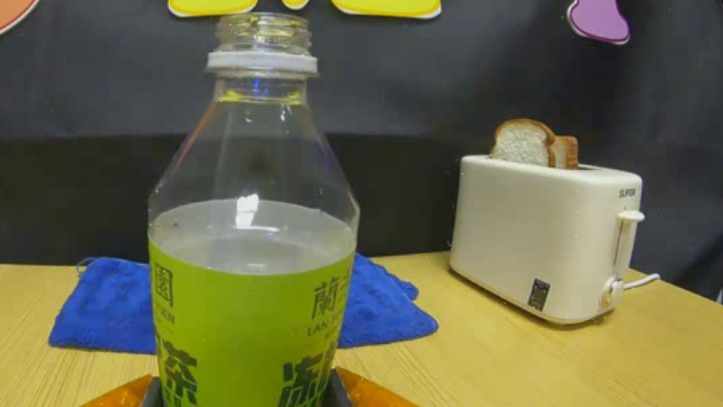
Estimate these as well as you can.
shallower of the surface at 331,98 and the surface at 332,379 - The surface at 332,379.
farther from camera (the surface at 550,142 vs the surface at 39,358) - The surface at 550,142.
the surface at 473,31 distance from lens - 0.52 m.
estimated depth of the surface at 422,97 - 0.51 m.
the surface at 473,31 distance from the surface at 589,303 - 0.40 m.
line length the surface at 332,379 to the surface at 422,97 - 0.44 m.
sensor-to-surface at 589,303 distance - 0.35 m.
